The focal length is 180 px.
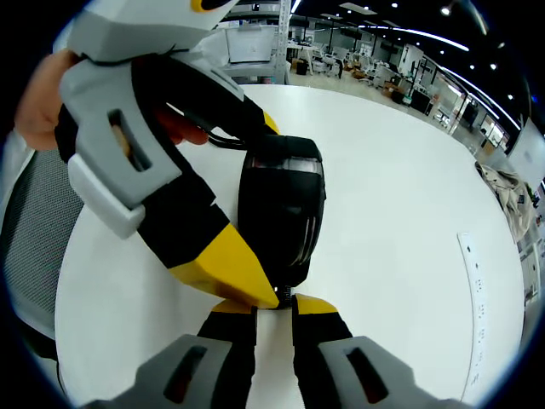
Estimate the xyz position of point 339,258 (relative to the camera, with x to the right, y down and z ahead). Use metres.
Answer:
(0.055, 0.042, 0.145)

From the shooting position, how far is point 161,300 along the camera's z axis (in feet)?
0.373

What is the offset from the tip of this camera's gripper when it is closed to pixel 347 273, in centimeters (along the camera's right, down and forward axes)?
(5.6, -0.9, 1.2)

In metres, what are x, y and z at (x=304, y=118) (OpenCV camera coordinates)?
(0.051, -0.164, 0.286)

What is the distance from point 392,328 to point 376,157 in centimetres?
23.2

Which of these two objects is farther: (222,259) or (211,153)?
(211,153)

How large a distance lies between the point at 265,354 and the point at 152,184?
12.8 centimetres

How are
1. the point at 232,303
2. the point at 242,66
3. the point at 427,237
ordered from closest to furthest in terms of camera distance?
the point at 232,303 → the point at 427,237 → the point at 242,66

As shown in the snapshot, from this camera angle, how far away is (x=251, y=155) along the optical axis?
0.294 feet

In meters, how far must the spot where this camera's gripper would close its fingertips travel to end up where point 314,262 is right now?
0.038

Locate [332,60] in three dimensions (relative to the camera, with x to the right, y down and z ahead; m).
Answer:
(1.354, -3.565, 3.021)

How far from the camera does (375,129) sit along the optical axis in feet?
0.959

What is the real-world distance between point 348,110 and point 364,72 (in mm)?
5054

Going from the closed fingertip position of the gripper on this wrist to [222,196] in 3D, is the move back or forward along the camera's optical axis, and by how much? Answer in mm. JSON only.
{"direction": "forward", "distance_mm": 52}

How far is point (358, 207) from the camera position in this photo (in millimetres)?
178

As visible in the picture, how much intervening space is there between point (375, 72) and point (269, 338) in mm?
5491

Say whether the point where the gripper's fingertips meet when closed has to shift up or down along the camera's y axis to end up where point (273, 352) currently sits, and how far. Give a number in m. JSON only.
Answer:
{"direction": "down", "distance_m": 0.041}

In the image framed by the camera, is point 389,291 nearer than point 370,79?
Yes

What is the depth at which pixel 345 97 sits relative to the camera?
392 millimetres

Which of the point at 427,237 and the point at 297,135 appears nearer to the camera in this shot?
the point at 427,237

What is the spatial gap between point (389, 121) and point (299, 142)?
40.6 centimetres

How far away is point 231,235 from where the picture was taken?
0.197 ft

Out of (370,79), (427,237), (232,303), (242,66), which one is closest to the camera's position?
(232,303)

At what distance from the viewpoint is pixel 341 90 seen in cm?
264.0

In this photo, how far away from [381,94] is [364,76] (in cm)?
87.3

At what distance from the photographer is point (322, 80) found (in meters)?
2.967

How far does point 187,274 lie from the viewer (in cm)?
5.4
